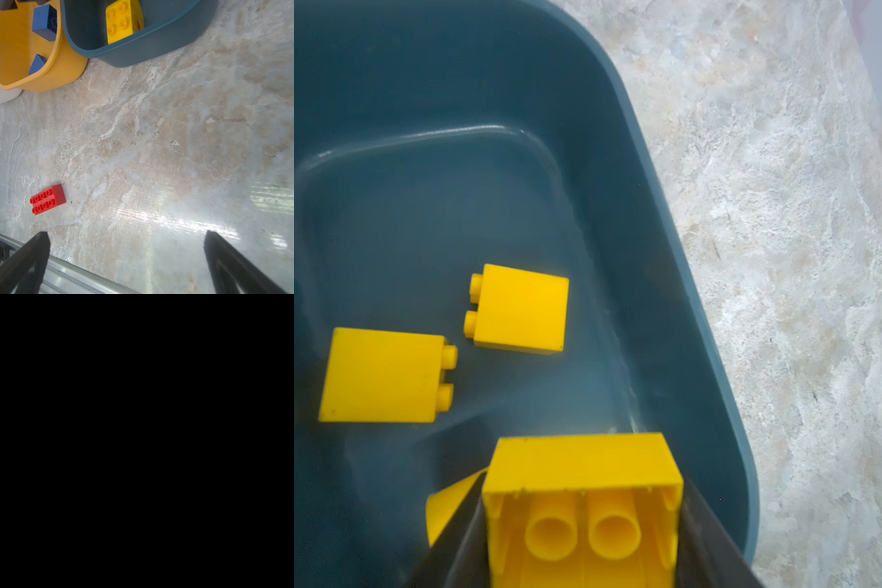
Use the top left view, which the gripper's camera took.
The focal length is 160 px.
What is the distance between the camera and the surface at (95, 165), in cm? Looks like 24.1 cm.
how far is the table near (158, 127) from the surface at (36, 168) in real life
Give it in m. Roughly 0.250 m.
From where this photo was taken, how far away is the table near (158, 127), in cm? The camera is 20.4 cm from the table near (158, 127).
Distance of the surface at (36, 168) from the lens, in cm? I'd say 29.4 cm.
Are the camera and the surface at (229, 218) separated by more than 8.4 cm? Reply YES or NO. YES
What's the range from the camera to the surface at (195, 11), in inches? 5.3 in from the camera.
